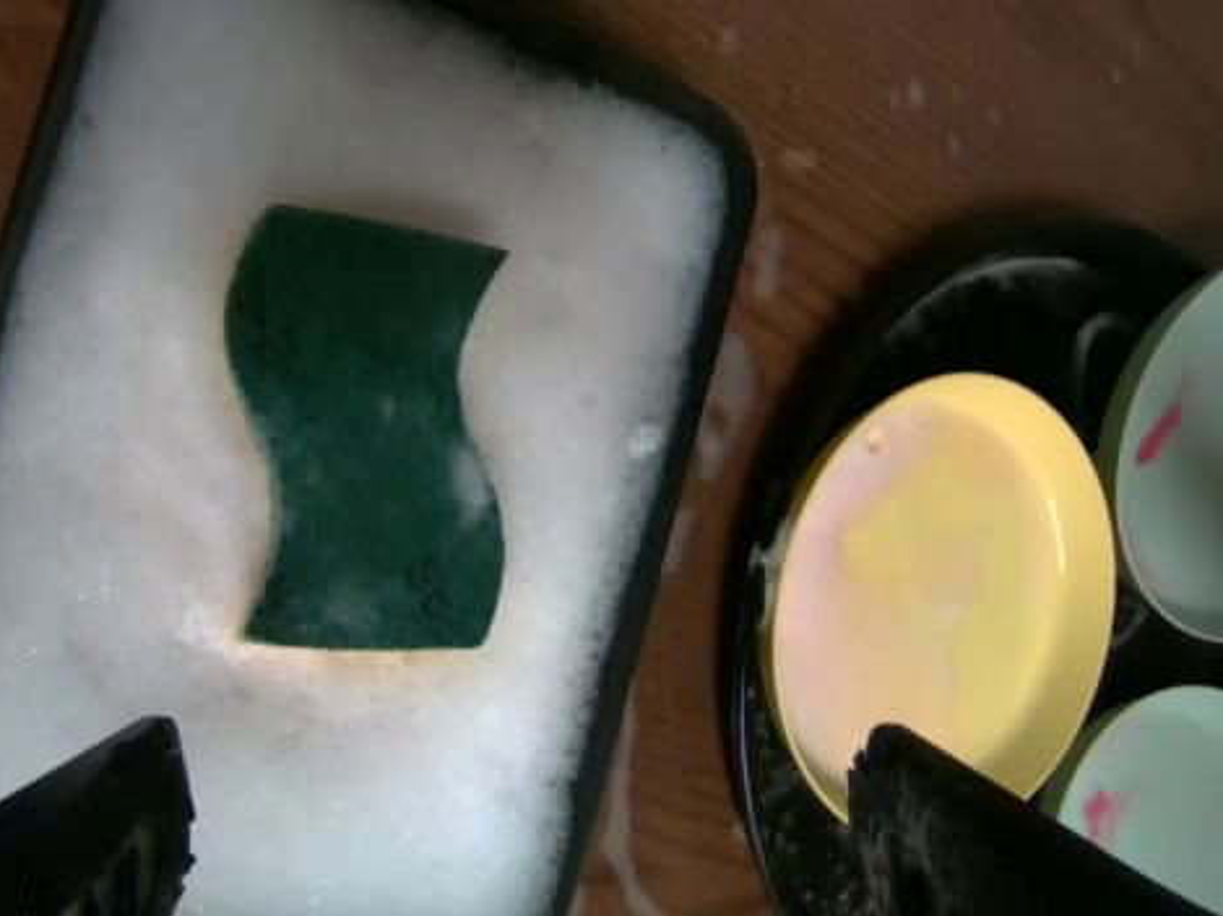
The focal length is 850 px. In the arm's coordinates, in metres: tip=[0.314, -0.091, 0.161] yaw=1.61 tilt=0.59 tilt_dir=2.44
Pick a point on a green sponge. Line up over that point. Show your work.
Green sponge: pixel (365, 428)
Spot straight below the gripper: (304, 581)
Error right in the image ≈ 0.017 m
Error up in the image ≈ 0.040 m
Image right, in the arm's axes = (cos(yaw), sin(yaw)) = (cos(1.61), sin(1.61)) = (-0.039, 0.999)
Image up, in the arm's axes = (-sin(yaw), cos(yaw)) = (-0.999, -0.039)
Move = error right · image right + error up · image up = 0.017 · (-0.039, 0.999) + 0.040 · (-0.999, -0.039) = (-0.041, 0.015) m
New position = tip + move = (0.314, -0.091) + (-0.041, 0.015) = (0.273, -0.076) m
Distance to move = √((-0.041)² + 0.015²) = 0.044 m
Lined up before the move (within 0.02 m)? 0.044 ≥ 0.02, so no
